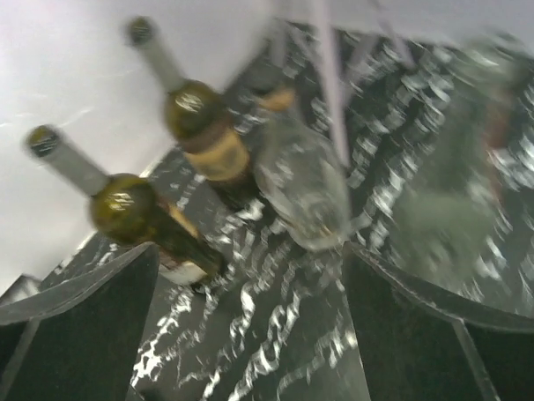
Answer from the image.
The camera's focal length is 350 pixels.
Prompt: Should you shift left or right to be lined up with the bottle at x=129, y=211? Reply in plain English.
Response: The bottle at x=129, y=211? left.

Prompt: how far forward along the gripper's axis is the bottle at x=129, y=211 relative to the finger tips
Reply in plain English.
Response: It's 12.7 cm.

